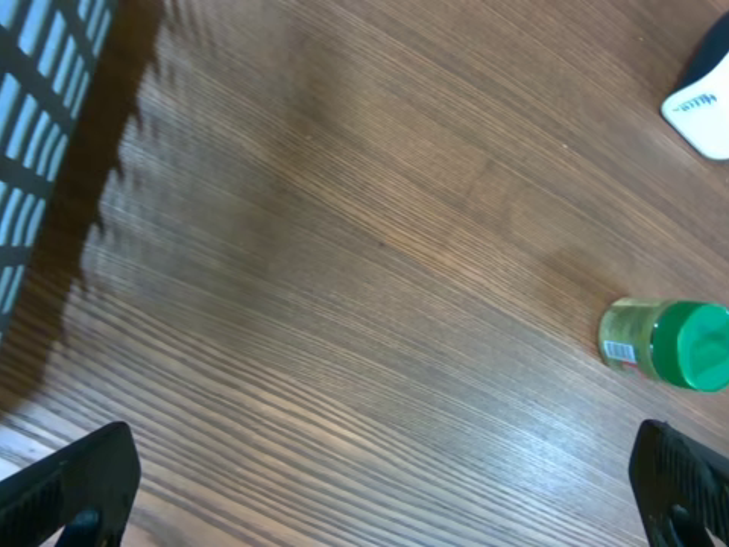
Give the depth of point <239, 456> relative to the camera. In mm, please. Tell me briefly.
From where the picture was taken, point <239, 456> is about 342 mm away.
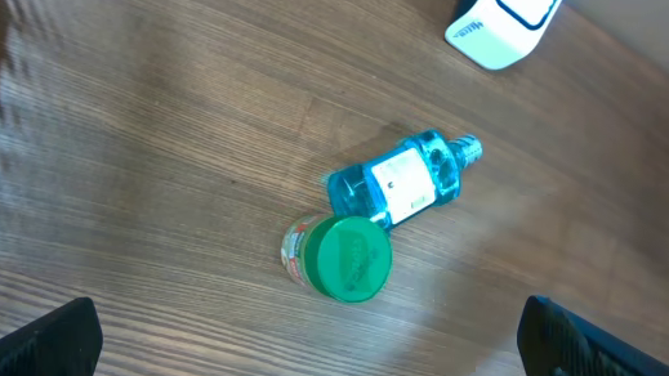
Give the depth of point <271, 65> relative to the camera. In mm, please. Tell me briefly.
From where the picture was taken, point <271, 65> is about 387 mm away.
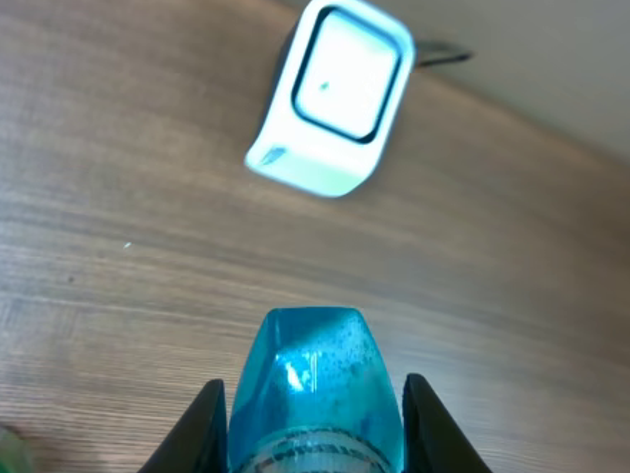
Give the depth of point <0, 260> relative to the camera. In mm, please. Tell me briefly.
From where the picture was taken, point <0, 260> is about 291 mm away.
